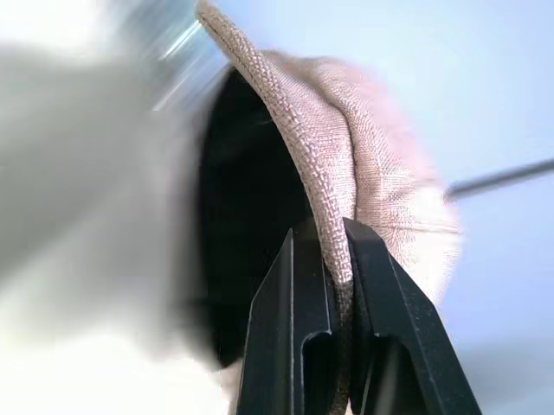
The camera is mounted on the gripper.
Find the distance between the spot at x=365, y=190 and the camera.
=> Approximately 4 in.
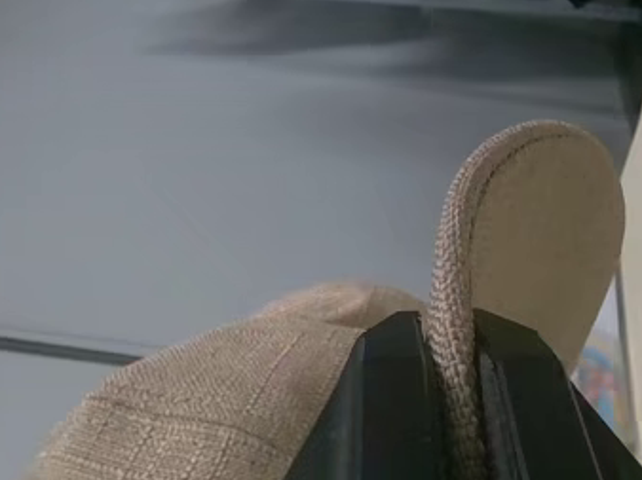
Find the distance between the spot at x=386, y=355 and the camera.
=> Approximately 3 in.
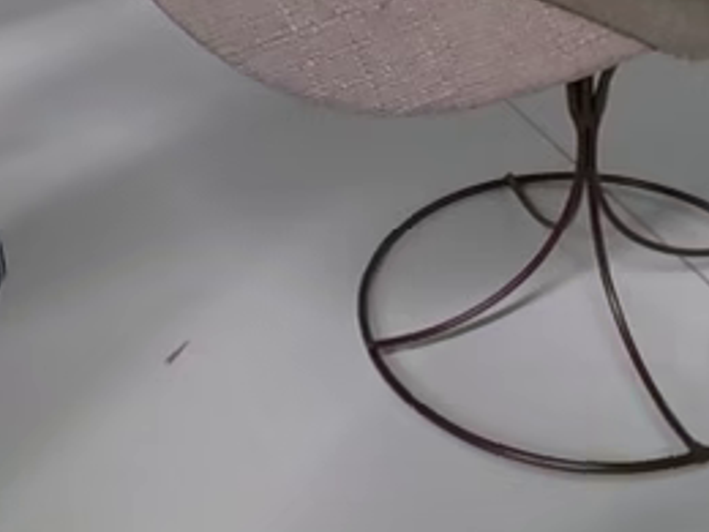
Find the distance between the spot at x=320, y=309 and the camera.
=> Approximately 16 in.
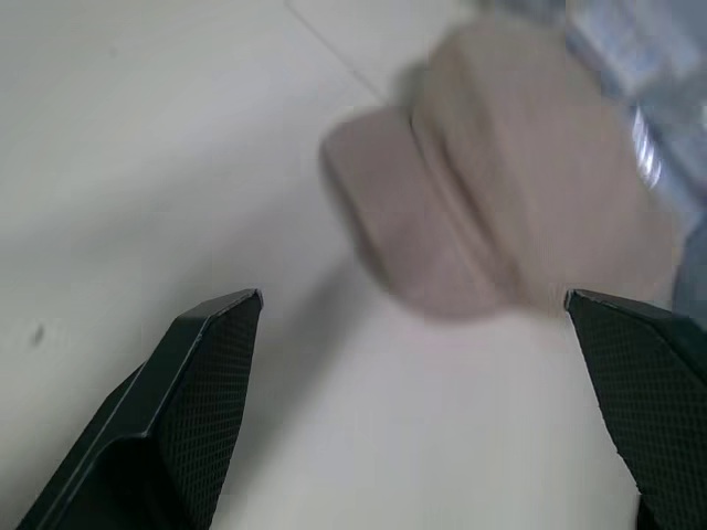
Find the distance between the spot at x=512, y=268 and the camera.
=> Approximately 10 in.
